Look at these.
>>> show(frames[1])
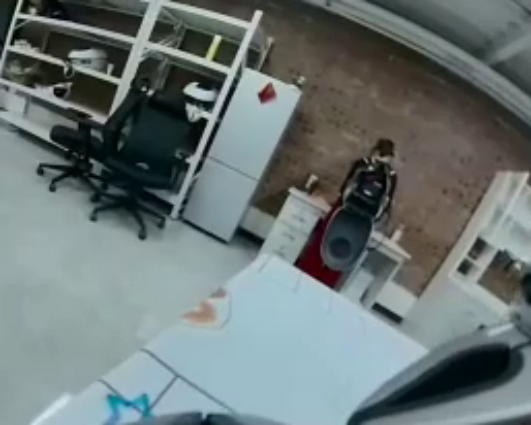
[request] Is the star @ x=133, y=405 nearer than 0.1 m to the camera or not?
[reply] No.
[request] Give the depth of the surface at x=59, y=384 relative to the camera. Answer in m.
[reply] 0.84 m.
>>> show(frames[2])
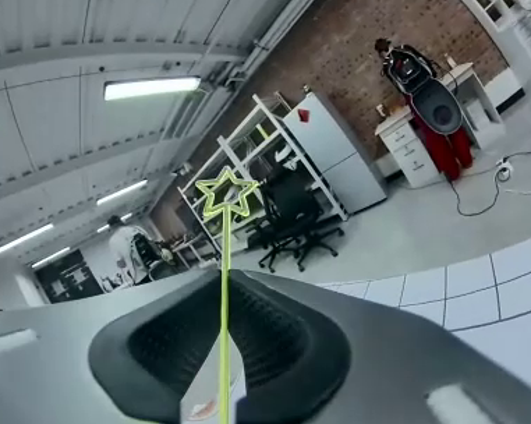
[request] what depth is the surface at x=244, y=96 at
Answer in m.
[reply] 3.16 m.
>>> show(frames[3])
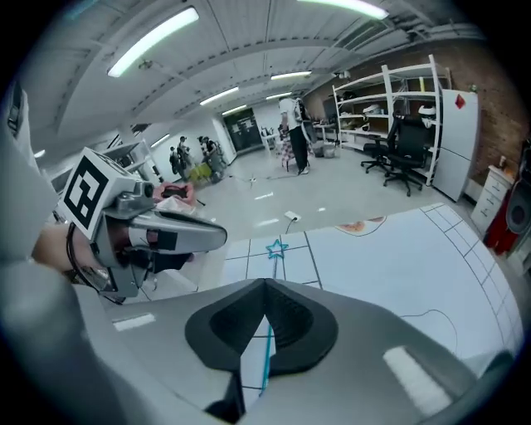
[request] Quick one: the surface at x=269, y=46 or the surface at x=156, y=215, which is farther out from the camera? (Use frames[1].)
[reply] The surface at x=269, y=46.
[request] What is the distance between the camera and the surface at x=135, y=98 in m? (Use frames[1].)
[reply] 2.45 m.
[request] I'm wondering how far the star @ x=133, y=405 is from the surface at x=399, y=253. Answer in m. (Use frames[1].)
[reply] 2.78 m.
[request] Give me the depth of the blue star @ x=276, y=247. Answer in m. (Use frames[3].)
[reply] 0.24 m.
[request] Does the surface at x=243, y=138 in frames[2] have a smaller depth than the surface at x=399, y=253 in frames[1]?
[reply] No.
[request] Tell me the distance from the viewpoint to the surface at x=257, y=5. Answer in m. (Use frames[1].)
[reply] 3.04 m.
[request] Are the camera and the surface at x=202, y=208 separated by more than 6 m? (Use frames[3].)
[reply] No.
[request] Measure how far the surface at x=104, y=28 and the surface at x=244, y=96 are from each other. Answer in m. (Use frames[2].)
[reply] 2.43 m.
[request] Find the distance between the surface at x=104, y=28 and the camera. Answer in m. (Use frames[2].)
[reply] 0.99 m.
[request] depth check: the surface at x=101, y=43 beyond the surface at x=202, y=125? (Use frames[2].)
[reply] No.
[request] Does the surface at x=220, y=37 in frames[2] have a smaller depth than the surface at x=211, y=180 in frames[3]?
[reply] Yes.
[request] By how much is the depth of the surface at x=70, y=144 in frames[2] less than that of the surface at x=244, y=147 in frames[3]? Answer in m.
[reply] 3.45 m.
